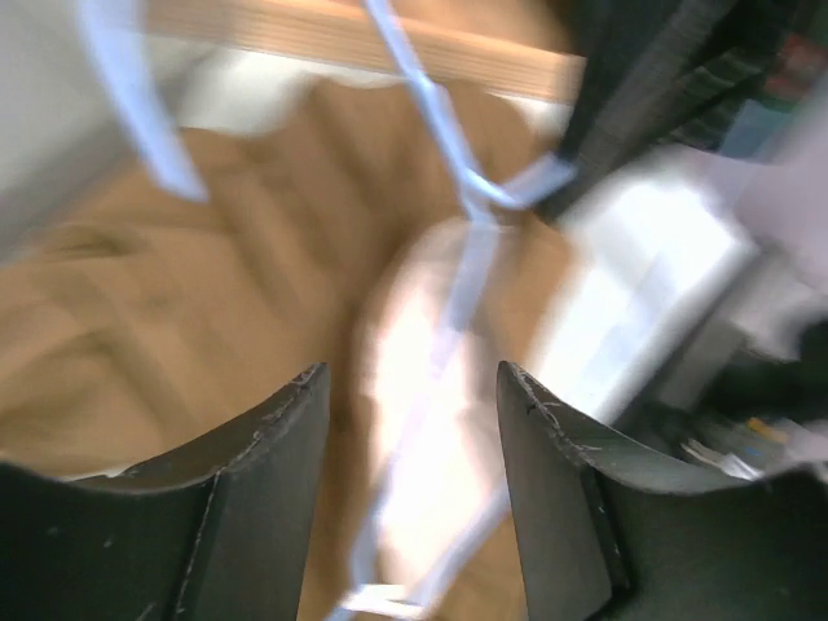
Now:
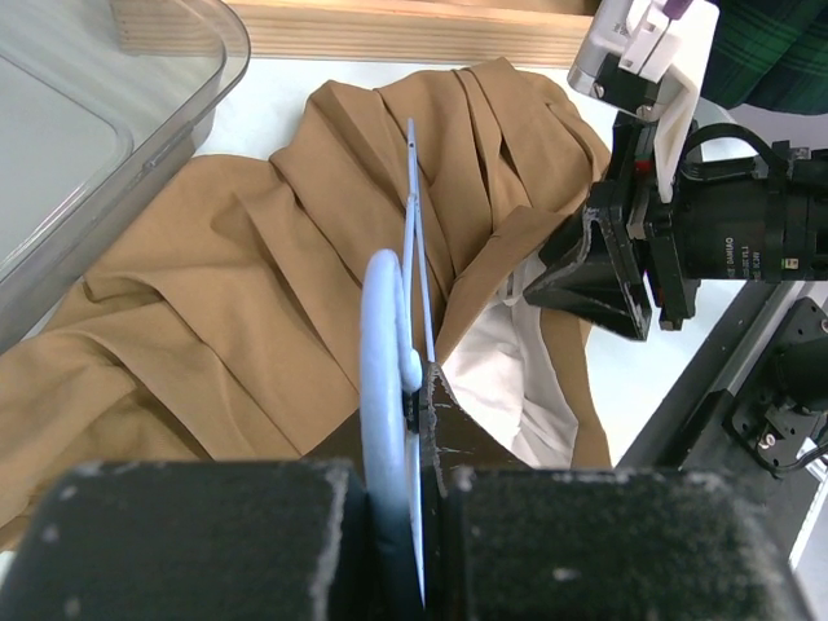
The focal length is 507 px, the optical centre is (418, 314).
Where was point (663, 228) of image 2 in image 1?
moved
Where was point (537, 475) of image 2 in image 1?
on the gripper
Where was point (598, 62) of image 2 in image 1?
moved
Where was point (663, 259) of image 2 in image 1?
moved
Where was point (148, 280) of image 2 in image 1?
[119, 228]
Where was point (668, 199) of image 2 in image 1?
moved
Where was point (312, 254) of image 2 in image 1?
[282, 227]
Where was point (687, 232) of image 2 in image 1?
moved
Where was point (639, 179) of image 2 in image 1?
moved
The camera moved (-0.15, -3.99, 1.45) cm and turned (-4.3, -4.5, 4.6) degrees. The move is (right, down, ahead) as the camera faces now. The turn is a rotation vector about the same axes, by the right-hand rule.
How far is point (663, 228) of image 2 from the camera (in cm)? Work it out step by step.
Same point in image 1: it moved, so can't triangulate
Depth by eye ≈ 22.6 cm
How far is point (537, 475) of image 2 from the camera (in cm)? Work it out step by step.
Same point in image 1: it moves with the camera, so can't triangulate
Depth by eye ≈ 3.4 cm
